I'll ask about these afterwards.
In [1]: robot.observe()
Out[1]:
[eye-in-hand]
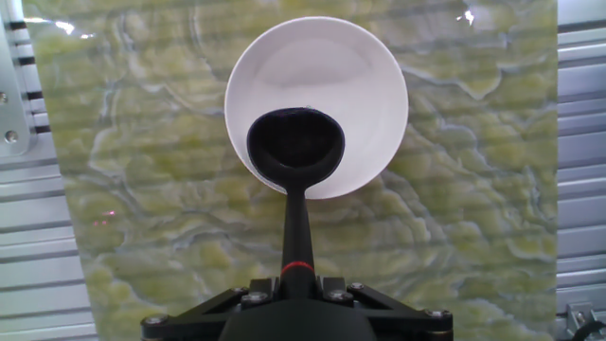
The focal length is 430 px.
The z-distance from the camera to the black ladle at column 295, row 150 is 13 inches.
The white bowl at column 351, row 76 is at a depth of 19 inches.
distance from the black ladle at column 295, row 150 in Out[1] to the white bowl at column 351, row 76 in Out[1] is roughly 7 inches
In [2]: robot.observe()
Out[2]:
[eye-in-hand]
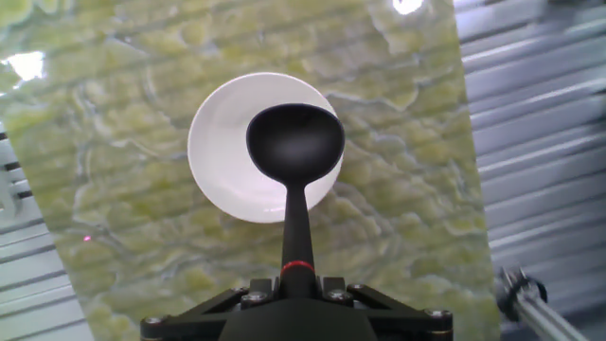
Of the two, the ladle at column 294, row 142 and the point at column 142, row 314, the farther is the point at column 142, row 314.
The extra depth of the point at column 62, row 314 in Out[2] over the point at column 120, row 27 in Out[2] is 3 inches.
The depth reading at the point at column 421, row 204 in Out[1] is 21 inches.
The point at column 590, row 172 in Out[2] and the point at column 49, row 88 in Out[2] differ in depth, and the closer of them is the point at column 49, row 88 in Out[2].
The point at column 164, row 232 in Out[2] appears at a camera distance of 24 inches.
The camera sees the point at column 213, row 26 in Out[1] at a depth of 19 inches.
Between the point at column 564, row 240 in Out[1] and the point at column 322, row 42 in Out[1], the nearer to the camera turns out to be the point at column 322, row 42 in Out[1].
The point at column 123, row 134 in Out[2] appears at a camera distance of 22 inches.
